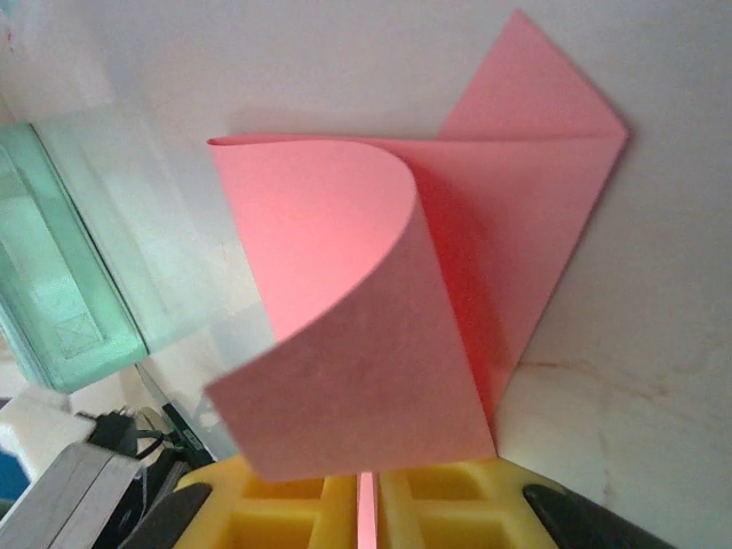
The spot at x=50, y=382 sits 38.2 cm from the camera.
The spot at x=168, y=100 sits 11.6 cm from the camera.
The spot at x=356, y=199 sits 6.7 cm from the camera.
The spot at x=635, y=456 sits 5.1 cm from the camera.
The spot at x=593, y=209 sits 4.3 cm from the camera.
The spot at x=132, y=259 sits 27.9 cm from the camera.
